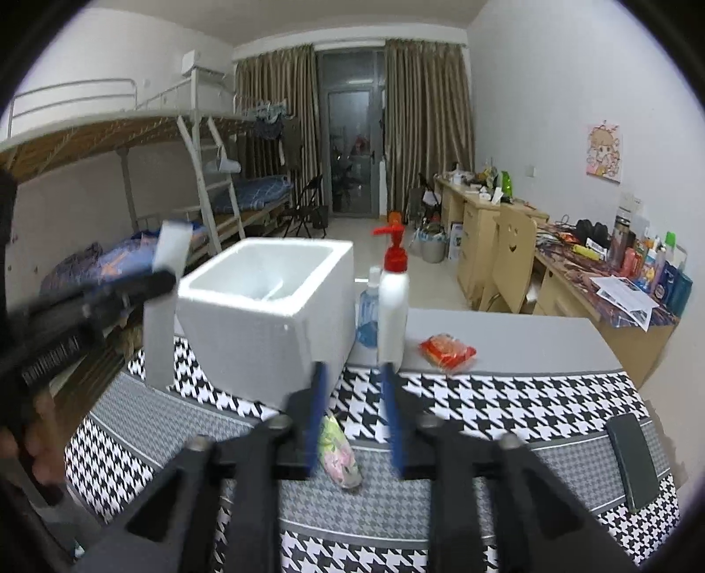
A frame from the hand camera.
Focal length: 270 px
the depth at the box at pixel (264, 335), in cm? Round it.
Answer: 24
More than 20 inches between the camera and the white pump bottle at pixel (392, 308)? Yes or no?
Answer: no
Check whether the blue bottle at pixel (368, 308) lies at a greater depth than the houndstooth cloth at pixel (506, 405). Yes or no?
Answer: yes
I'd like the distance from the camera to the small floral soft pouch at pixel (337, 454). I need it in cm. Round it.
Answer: 23
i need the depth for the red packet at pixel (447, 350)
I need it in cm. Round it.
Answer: 37
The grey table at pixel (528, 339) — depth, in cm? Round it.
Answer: 41
